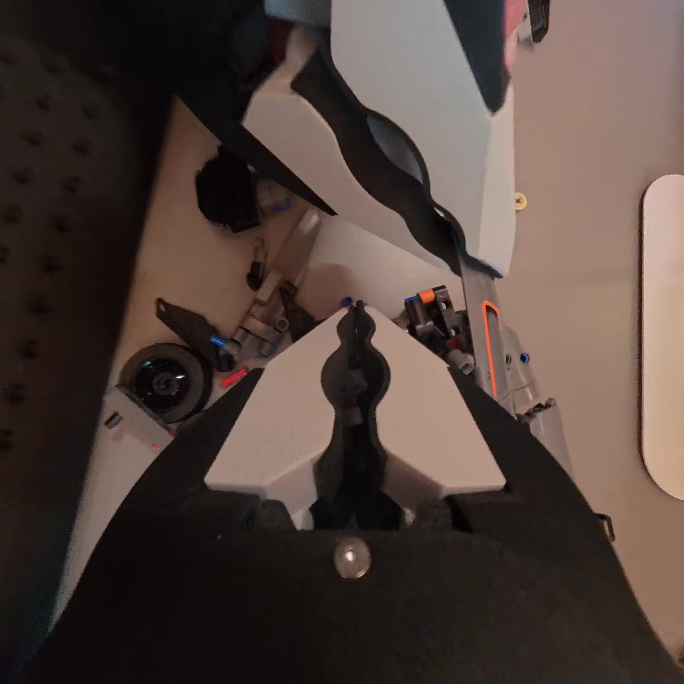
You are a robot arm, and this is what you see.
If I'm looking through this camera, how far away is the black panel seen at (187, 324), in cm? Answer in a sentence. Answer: The depth at the black panel seen at (187, 324) is 18.3 centimetres.
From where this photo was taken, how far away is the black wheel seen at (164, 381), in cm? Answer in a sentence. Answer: The picture puts the black wheel seen at (164, 381) at a depth of 17.5 centimetres.
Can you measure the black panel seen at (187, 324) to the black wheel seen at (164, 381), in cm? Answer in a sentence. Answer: The distance of the black panel seen at (187, 324) from the black wheel seen at (164, 381) is about 3.3 centimetres.
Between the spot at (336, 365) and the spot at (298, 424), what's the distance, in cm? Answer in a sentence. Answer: The 3D distance between the spot at (336, 365) and the spot at (298, 424) comes to 2.9 centimetres.
